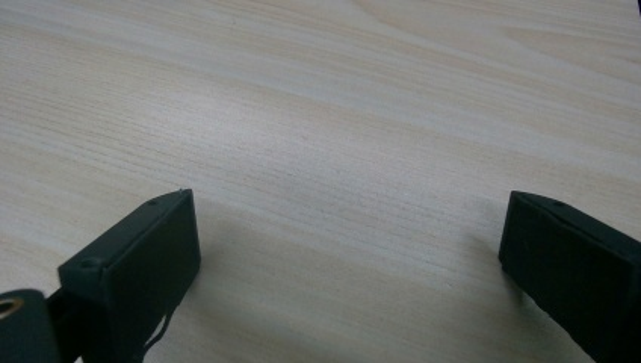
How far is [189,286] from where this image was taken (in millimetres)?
94

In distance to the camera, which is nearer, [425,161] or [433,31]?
[425,161]

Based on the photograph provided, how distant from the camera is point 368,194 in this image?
107 mm

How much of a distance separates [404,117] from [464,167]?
28 millimetres

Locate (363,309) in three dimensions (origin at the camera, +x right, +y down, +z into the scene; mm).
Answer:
(12, 36, 91)

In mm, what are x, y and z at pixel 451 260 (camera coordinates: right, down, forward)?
(39, 24, 97)

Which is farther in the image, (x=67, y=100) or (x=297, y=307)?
(x=67, y=100)

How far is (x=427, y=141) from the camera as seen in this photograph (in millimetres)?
117

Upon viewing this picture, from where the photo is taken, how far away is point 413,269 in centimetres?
9.6

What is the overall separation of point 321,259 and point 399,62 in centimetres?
8.8

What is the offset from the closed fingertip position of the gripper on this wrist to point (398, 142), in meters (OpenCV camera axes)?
(0.019, -0.020, 0.004)

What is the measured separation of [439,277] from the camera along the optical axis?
9.5cm

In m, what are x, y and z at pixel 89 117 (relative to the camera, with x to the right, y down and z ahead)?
(-0.086, -0.024, 0.122)

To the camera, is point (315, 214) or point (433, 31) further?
point (433, 31)

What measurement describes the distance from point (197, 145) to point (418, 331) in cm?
9.2

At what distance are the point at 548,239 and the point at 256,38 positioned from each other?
12.9 centimetres

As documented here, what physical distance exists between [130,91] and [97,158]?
1.22 inches

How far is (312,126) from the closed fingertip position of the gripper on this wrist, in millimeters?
30

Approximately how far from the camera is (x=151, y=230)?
61 millimetres

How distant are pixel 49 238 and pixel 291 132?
0.272 feet

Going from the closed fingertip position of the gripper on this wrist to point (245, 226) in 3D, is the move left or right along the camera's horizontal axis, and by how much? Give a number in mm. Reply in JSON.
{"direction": "left", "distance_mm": 32}

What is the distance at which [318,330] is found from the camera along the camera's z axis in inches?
3.48

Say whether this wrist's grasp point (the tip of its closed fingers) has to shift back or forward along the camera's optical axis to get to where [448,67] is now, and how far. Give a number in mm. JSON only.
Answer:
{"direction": "forward", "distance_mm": 22}

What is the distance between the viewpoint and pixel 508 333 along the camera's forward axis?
0.088m

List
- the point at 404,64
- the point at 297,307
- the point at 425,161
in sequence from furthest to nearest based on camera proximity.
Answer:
the point at 404,64 > the point at 425,161 > the point at 297,307

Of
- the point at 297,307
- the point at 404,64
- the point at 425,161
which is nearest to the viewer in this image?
the point at 297,307

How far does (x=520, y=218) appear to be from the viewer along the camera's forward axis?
0.078 m
